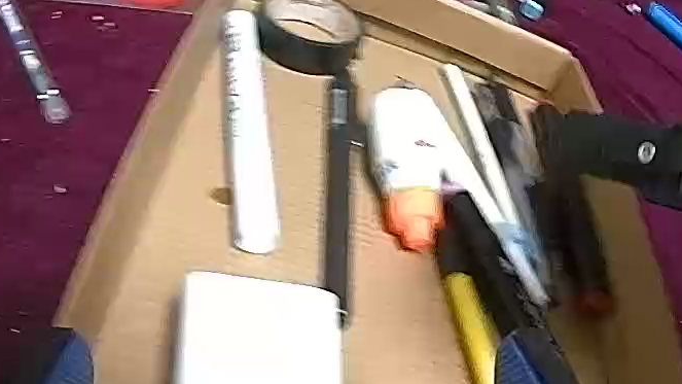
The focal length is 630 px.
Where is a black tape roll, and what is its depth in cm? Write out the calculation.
Location: (308, 31)
Edges: (257, 15), (357, 49)
Size in pixels = sqrt((357 - 257)^2 + (49 - 15)^2) = 106 px
True size ≈ 5.2 cm
Distance from the camera = focal length * true size / size in pixels = 630 * 5.2 / 106 = 30.9 cm
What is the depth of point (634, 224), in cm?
25.1
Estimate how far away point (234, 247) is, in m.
0.223
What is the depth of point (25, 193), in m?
0.216
